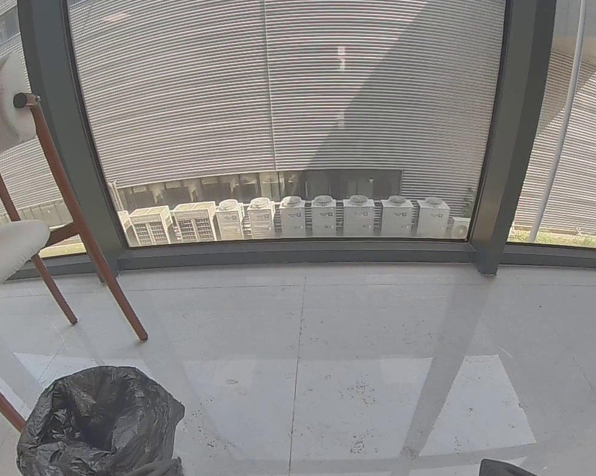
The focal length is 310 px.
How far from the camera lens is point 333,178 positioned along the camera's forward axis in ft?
3.630

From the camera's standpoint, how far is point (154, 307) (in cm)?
100.3

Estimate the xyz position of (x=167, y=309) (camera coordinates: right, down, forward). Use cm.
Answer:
(-44.0, 22.0, 99.2)

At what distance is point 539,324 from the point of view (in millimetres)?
775

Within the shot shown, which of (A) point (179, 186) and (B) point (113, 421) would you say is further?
(A) point (179, 186)

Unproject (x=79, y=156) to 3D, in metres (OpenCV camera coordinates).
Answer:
(-0.774, -0.321, 1.026)

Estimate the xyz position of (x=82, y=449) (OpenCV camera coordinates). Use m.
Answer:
(-0.315, 0.271, 0.327)

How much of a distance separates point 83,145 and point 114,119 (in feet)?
0.462

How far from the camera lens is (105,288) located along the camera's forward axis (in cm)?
114.1

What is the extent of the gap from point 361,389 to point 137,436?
49.2 cm

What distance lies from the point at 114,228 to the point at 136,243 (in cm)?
12.1

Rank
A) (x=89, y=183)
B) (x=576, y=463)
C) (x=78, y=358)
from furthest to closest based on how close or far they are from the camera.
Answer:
(x=89, y=183) → (x=78, y=358) → (x=576, y=463)

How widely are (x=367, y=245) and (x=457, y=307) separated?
0.406 m

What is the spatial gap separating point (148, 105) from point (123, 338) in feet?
2.514

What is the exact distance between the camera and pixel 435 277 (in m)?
1.045

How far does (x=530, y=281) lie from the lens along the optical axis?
0.977 m

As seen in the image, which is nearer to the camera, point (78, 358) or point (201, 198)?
point (78, 358)

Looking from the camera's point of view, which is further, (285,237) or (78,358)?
(285,237)

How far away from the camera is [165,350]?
0.824 m

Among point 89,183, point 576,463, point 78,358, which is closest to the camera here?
point 576,463

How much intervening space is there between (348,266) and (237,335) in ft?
1.596

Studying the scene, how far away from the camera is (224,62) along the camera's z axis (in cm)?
95.7

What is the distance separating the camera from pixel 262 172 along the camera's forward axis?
1.119m
